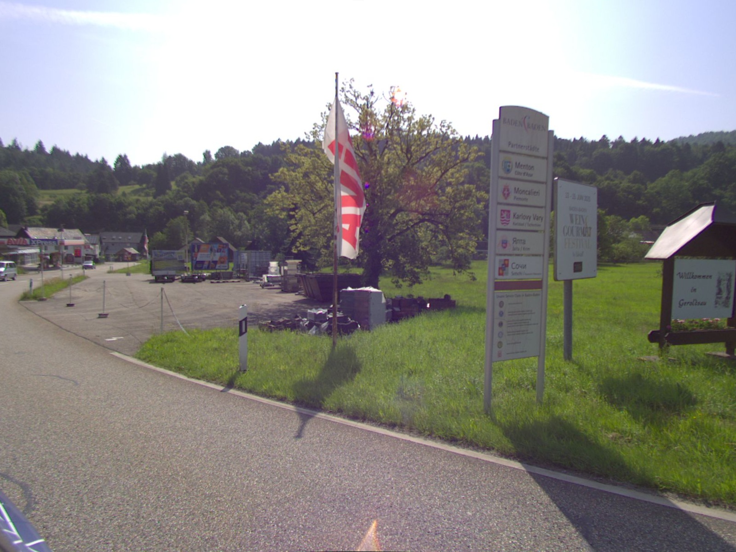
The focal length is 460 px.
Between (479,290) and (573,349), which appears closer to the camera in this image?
(573,349)

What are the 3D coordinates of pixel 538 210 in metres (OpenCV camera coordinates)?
(1.90, -0.71, 5.14)

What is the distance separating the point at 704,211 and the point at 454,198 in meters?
14.5

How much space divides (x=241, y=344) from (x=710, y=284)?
8841 millimetres

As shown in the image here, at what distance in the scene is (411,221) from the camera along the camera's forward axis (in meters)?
23.8

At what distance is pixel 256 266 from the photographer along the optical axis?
51911 mm

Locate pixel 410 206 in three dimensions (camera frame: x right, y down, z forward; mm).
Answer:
(1997, -3141, 21503)

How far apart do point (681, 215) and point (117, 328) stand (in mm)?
15094

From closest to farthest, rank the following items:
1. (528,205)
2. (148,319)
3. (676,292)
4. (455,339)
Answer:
(528,205), (676,292), (455,339), (148,319)

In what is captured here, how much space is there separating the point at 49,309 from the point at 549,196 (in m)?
23.0

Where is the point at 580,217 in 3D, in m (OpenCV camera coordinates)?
(35.33, -9.40, 76.93)

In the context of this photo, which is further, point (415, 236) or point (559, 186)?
point (415, 236)

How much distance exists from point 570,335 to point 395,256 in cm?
1173

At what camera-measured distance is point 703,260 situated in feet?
25.8

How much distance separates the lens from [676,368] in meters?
6.79

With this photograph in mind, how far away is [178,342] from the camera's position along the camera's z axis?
10655mm

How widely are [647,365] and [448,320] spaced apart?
595 cm

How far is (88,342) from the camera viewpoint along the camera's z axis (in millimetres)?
11467

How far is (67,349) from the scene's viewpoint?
10345mm

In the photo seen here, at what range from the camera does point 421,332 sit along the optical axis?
10052 mm

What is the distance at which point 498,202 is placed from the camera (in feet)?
16.0

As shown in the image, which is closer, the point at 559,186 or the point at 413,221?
the point at 559,186

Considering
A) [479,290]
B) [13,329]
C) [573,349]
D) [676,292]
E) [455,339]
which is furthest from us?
[479,290]
